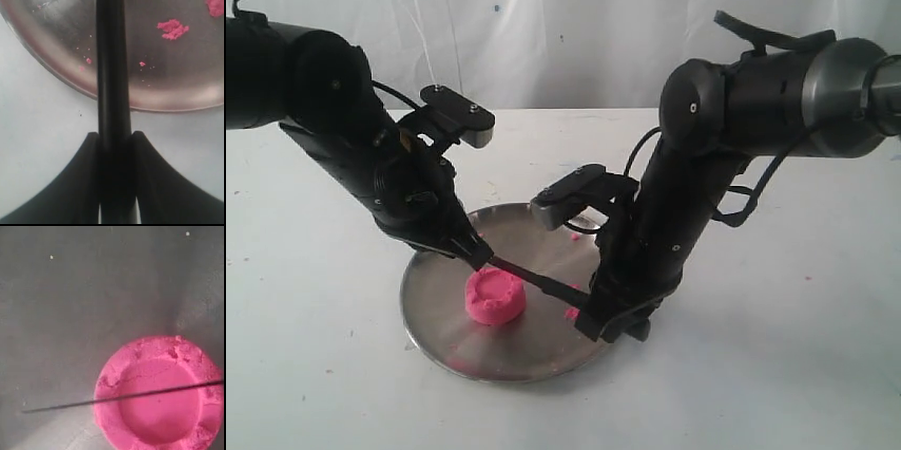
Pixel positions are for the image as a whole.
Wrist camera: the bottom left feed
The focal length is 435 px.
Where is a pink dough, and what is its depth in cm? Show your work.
Pixel: (159, 400)
Edge pixels: (113, 354), (207, 448)
Size in pixels = √((207 − 113)² + (448 − 354)²) = 133 px
True size ≈ 6.2 cm
Distance = focal length × true size / size in pixels = 435 × 6.2 / 133 = 20.3 cm
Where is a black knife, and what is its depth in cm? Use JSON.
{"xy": [205, 382], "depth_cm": 20.0}
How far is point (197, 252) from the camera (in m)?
0.226
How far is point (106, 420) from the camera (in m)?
0.202
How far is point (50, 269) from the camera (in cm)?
22.9
